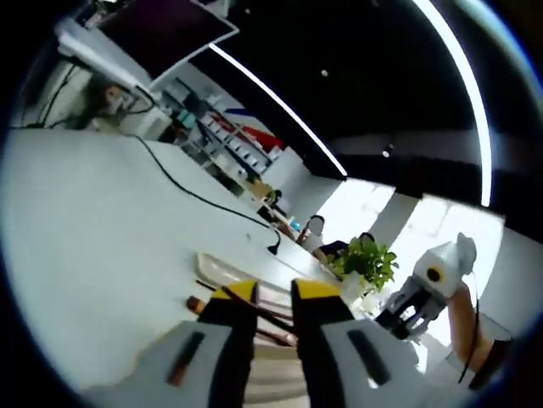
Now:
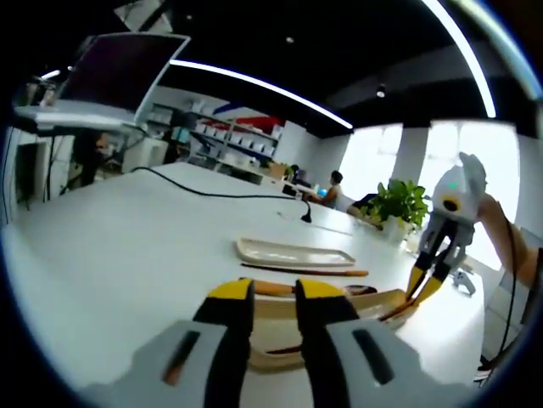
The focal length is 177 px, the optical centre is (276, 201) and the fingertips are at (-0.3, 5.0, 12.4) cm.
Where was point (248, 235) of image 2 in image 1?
[211, 250]
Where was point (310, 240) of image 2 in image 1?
[269, 274]
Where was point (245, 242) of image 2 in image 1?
[206, 258]
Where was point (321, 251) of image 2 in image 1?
[277, 288]
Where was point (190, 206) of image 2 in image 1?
[168, 199]
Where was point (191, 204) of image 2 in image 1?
[169, 197]
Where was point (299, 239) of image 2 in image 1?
[259, 269]
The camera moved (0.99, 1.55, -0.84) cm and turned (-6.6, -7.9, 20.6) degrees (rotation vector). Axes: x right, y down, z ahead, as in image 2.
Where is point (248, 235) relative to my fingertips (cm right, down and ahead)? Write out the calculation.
Same point in image 1: (211, 250)
Lens distortion: small
Without the rotation = (211, 250) rotated by (6.6, 7.9, -20.6) degrees = (255, 242)
Shift in x = 255 - 248 = 7 px, too small to triangulate
Depth ≈ 28.9 cm
Right of the camera = (x - centre x) × depth / focal length = (248 - 276) × 28.9 / 177 = -4.6 cm
Down from the camera = (y - centre y) × depth / focal length = (235 - 201) × 28.9 / 177 = 5.6 cm
From the fingertips = (right, down, depth) - fingertips = (-4.6, 5.6, 28.9) - (-0.3, 5.0, 12.4) = (-4.3, 0.6, 16.5) cm
Would closing now pinch that exact spot? no
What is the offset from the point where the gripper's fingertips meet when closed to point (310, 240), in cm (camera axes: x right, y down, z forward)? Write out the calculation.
Same point in image 1: (269, 274)
Lens distortion: small
Without the rotation = (269, 274) rotated by (6.6, 7.9, -20.6) degrees = (315, 246)
Shift in y = 246 - 240 = 6 px, too small to triangulate
Depth ≈ 37.6 cm
Right of the camera ≈ 7.4 cm
Down from the camera ≈ 8.6 cm
From the fingertips = (right, down, depth) - fingertips = (7.4, 8.6, 37.6) - (-0.3, 5.0, 12.4) = (7.7, 3.6, 25.2) cm
Would closing now pinch that exact spot? no
